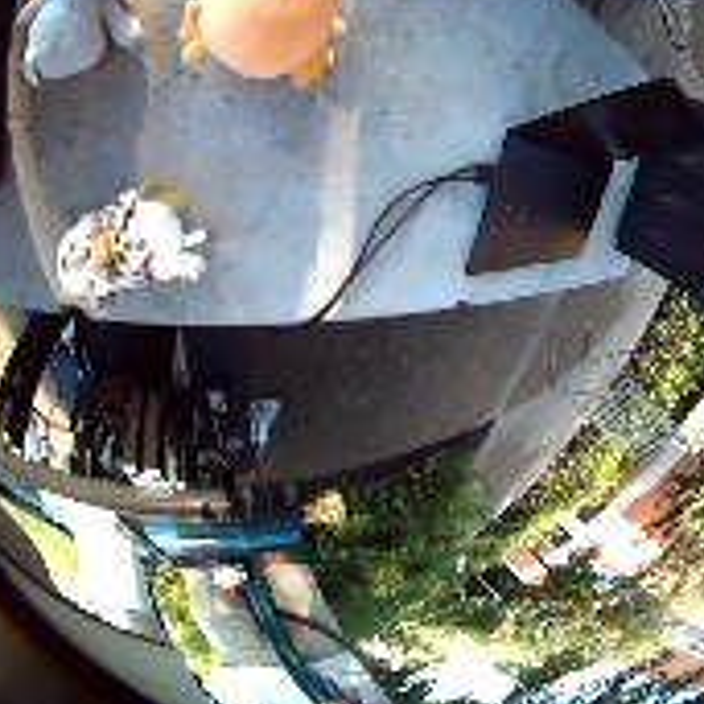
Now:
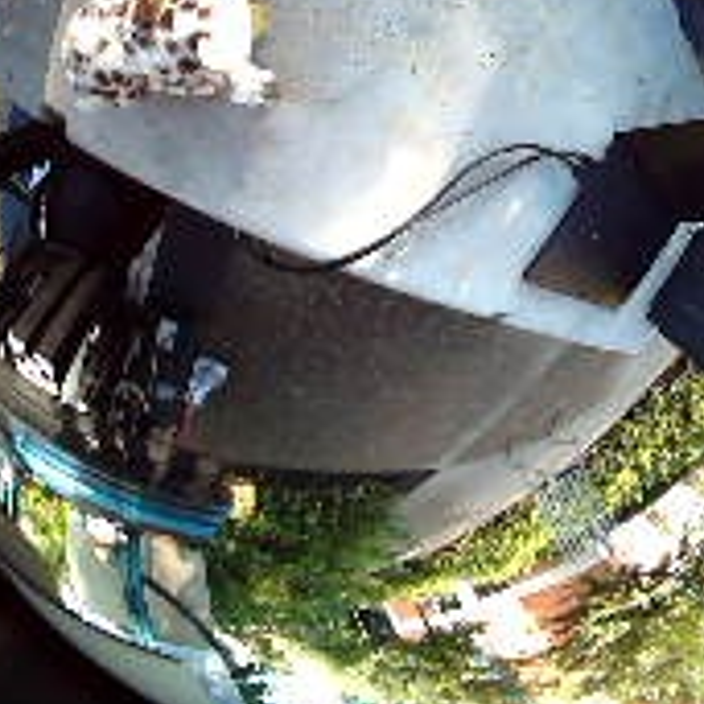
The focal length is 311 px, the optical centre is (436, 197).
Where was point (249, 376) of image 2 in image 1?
[297, 400]
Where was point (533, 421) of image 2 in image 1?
[564, 351]
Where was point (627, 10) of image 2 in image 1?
[484, 12]
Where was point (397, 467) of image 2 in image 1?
[457, 429]
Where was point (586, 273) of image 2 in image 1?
[529, 243]
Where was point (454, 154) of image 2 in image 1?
[363, 217]
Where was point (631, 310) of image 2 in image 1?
[593, 252]
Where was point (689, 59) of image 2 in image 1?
[575, 14]
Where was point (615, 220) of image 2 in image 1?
[536, 196]
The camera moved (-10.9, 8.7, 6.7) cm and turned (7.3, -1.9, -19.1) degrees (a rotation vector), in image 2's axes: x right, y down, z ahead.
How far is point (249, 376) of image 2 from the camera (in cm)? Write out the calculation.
Match in image 1: (297, 400)
Lens distortion: too large to triangulate
Depth by eye ~ 90.9 cm
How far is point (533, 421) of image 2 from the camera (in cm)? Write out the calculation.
Match in image 1: (564, 351)
Lens distortion: too large to triangulate
Depth by eye ~ 181.4 cm
